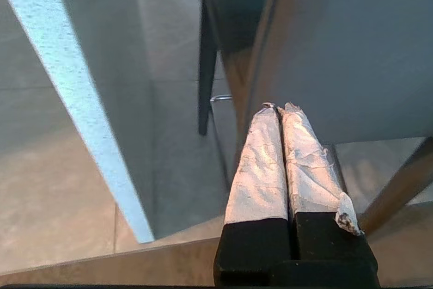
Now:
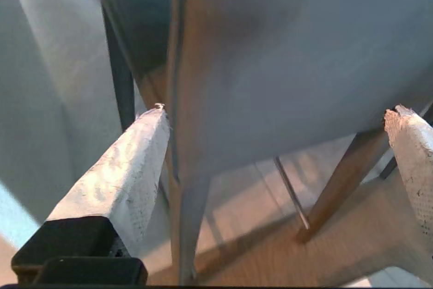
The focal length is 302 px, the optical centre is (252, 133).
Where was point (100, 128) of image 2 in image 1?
[180, 105]
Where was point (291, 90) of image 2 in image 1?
[356, 77]
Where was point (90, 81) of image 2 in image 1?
[178, 63]
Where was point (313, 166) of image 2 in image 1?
[373, 174]
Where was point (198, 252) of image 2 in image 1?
hidden
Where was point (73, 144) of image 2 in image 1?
[155, 115]
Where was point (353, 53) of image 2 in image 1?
[422, 50]
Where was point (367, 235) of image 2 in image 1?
[420, 256]
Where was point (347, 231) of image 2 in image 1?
[398, 247]
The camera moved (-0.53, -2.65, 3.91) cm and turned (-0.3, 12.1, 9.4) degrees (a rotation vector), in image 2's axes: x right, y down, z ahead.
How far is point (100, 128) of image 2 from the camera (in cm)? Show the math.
Match in image 1: (180, 105)
Lens distortion: small
Corrected for the turn = (180, 105) rotated by (0.3, -12.1, -9.4) degrees = (104, 120)
Shift in y = 120 - 128 = -8 px, too small to triangulate
Estimated depth: about 93.8 cm
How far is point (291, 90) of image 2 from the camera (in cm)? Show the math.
Match in image 1: (356, 77)
Lens distortion: small
Corrected for the turn = (356, 77) rotated by (0.3, -12.1, -9.4) degrees = (279, 67)
Shift in y = 67 - 90 = -23 px
Pixels from centre = 67 - 133 = -66 px
Depth = (focal length * move down - pixels from centre * move ahead) / shift = (302 * (-2.65) - (-66) * 3.91) / (-23) = (-800.3 - (-258.06)) / (-23) = -542.24 / (-23) = 23.6 cm
